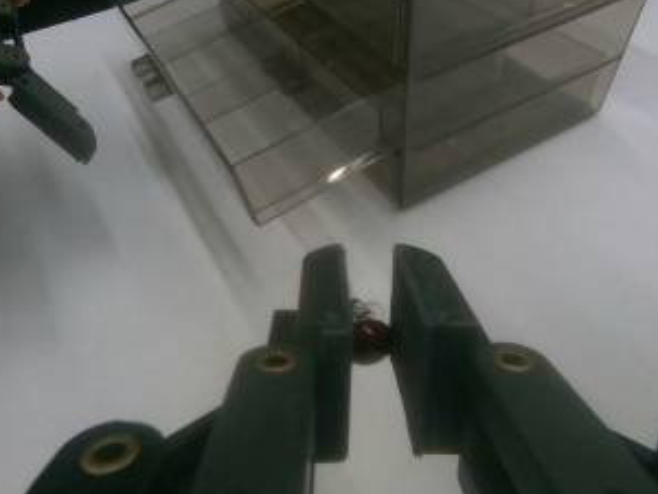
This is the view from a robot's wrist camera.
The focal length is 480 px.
From where the picture was taken, the spot at 426,128 is about 7.8 in away.
Between the small dark red bead at 369,339 and the white worktop at 630,262, the object deeper in the scene is the white worktop.
Along the camera's viewing axis, the spot at 20,236 is 9.6 in out.
Relative to the camera, the spot at 211,192 sits at a depth of 9.9 in.
Measured from the camera, the spot at 33,236 is 9.5 in away.
From the look of it, the spot at 281,233 is 9.0 in from the camera.
